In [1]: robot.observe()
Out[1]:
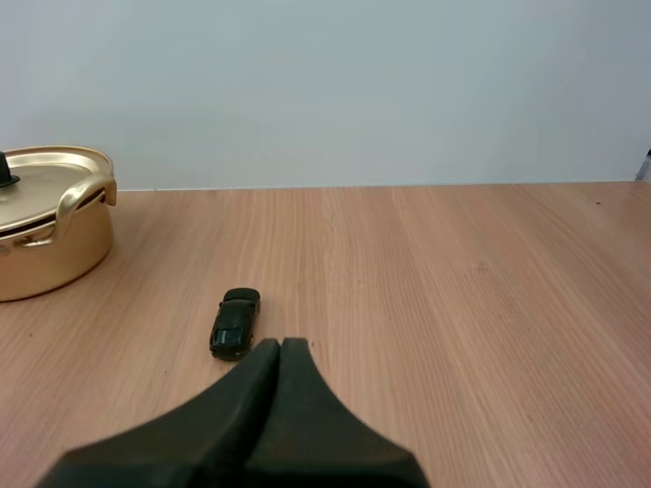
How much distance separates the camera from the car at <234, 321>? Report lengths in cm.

27.2

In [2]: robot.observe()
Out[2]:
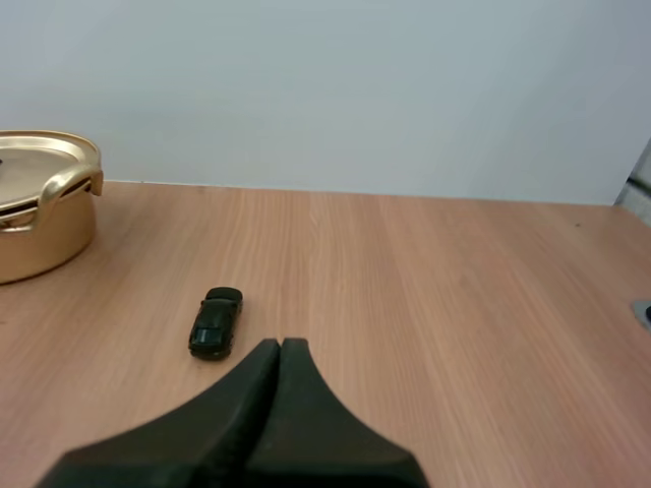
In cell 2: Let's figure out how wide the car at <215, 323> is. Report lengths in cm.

2.7

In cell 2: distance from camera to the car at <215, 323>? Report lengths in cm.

26.6

